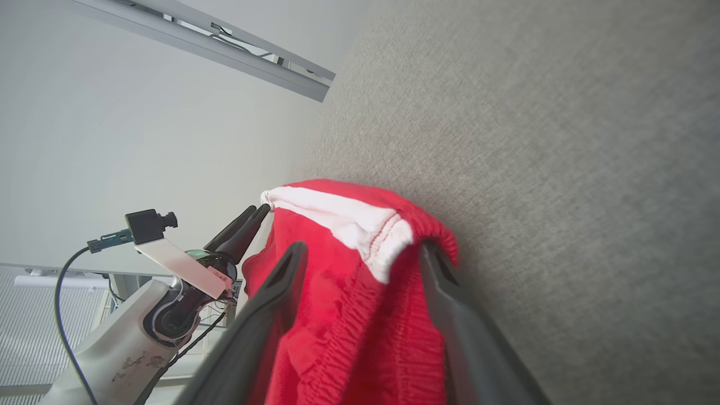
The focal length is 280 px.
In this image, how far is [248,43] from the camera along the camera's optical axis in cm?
51.1

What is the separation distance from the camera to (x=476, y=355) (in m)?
0.061

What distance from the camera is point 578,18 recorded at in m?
0.092

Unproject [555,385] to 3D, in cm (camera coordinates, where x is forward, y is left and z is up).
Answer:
(7.6, -5.8, -5.3)

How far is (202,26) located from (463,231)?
0.584 metres

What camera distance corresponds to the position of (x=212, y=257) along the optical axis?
0.303 meters

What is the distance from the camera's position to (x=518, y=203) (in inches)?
3.78

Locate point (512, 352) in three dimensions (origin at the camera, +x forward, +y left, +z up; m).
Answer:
(0.060, -0.035, -0.034)

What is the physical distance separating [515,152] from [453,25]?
9.6 centimetres

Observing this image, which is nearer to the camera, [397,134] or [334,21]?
[397,134]

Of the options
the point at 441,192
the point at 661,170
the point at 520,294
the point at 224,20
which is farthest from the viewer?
the point at 224,20

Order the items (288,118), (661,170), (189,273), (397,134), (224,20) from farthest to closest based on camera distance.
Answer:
(288,118) → (224,20) → (189,273) → (397,134) → (661,170)

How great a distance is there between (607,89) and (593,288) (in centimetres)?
6.0

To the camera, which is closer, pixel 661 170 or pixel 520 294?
pixel 661 170

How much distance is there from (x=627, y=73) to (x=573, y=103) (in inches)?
0.60

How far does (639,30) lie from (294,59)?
1.849 feet

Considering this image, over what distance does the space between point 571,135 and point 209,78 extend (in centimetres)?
63.5

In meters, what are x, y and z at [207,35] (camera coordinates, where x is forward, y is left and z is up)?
(0.491, 0.272, 0.303)

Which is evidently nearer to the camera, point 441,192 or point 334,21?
point 441,192

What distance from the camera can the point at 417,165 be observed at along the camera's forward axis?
0.146 metres

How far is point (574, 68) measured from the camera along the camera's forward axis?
8.9cm

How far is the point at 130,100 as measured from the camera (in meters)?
0.559

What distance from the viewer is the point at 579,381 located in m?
0.072
